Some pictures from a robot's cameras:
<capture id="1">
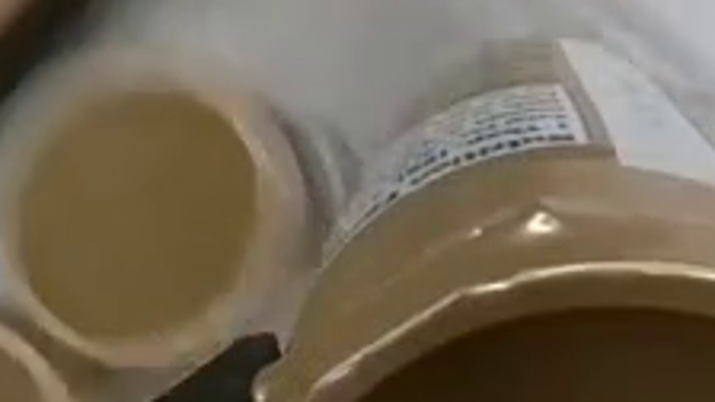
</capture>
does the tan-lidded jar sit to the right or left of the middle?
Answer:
Left
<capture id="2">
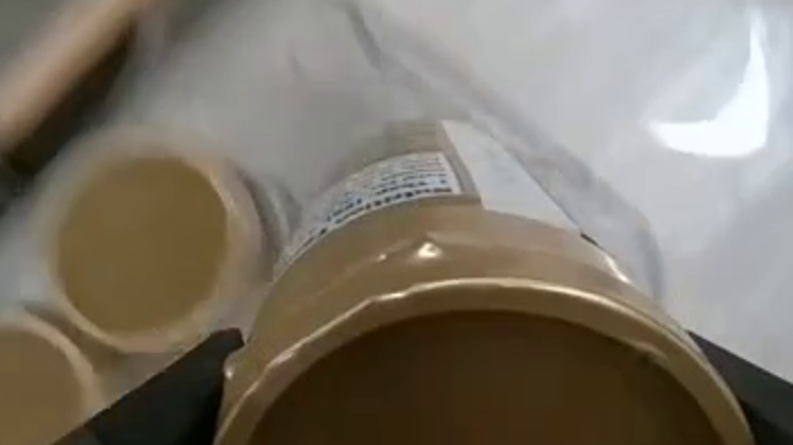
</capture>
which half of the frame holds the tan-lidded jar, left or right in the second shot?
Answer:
Left
